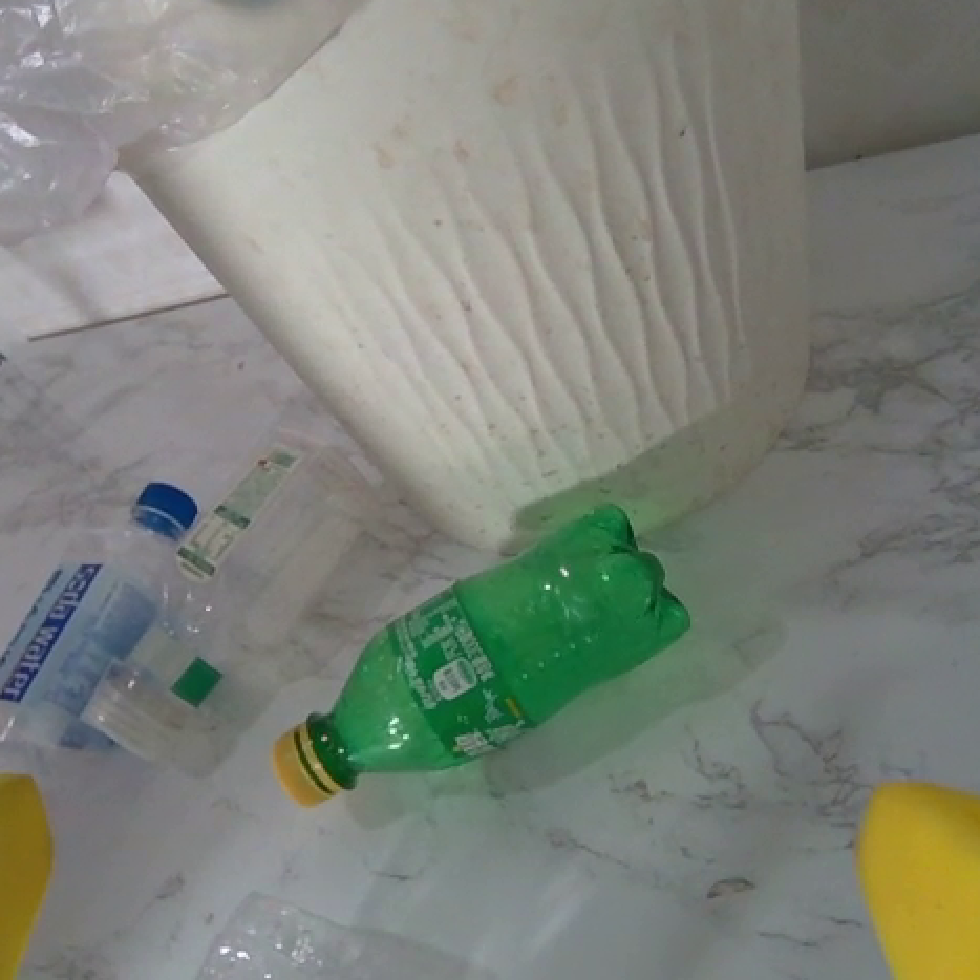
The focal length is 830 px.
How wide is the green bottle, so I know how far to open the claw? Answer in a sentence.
The real-world width of the green bottle is close to 5.8 cm.
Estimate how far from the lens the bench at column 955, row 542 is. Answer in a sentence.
The bench lies at roughly 29.7 cm from the camera.
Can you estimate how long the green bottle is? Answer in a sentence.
In the real world, the longest dimension of the green bottle is about 14.2 cm.
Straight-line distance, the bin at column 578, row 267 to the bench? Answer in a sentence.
Between the bin and the bench, the distance is 17.6 cm.
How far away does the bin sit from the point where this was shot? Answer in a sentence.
In camera coordinates, the bin has a depth of 24.7 cm.
